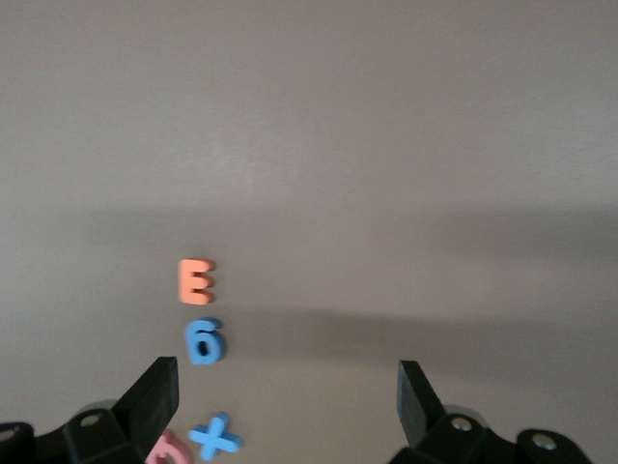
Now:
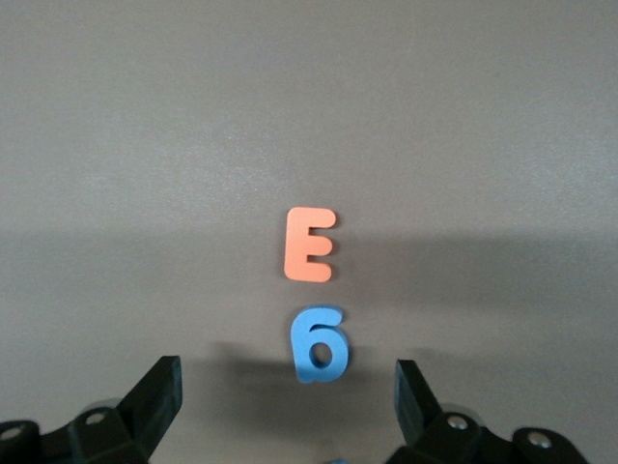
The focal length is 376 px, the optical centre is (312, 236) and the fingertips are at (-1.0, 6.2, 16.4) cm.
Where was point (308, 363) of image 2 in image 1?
[196, 353]
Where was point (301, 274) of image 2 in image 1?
[189, 299]
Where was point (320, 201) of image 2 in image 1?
[201, 254]
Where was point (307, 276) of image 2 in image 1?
[193, 301]
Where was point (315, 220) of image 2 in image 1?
[196, 268]
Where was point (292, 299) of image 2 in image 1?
[183, 314]
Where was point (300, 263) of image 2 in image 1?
[188, 293]
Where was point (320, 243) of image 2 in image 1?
[200, 281]
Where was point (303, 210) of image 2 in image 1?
[188, 261]
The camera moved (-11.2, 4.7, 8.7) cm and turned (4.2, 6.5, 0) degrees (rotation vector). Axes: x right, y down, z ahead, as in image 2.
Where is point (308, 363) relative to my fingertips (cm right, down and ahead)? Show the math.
In image 1: (196, 353)
Lens distortion: small
Without the rotation = (196, 353) rotated by (-4.2, -6.5, 0) degrees = (143, 390)
Disparity in x = 143 - 308 = -165 px
Pixels from centre = 143 - 312 = -169 px
Depth = (focal length * move right - pixels from centre * move ahead) / disparity = (376 * (-11.2) - (-169) * 8.7) / (-165) = (-4211.2 - (-1470.3)) / (-165) = -2740.9 / (-165) = 16.6 cm
Right of the camera = (x - centre x) * depth / focal length = (308 - 312) * 16.6 / 376 = -0.2 cm
Down from the camera = (y - centre y) * depth / focal length = (363 - 236) * 16.6 / 376 = 5.6 cm
Offset = (right, down, depth) - fingertips = (-0.2, 5.6, 16.6) - (-1.0, 6.2, 16.4) = (0.8, -0.6, 0.2) cm
Between the fingers? yes
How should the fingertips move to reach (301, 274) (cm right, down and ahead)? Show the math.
In image 1: (189, 299)
Lens distortion: small
Without the rotation = (189, 299) rotated by (-4.2, -6.5, 0) degrees = (137, 331)
Disparity in x = 137 - 301 = -164 px
Pixels from centre = 137 - 312 = -175 px
Depth = (focal length * move right - pixels from centre * move ahead) / disparity = (376 * (-11.2) - (-175) * 8.7) / (-164) = (-4211.2 - (-1522.5)) / (-164) = -2688.7 / (-164) = 16.4 cm
Right of the camera = (x - centre x) * depth / focal length = (301 - 312) * 16.4 / 376 = -0.5 cm
Down from the camera = (y - centre y) * depth / focal length = (274 - 236) * 16.4 / 376 = 1.7 cm
Offset = (right, down, depth) - fingertips = (-0.5, 1.7, 16.4) - (-1.0, 6.2, 16.4) = (0.5, -4.5, 0.0) cm
Between the fingers? no
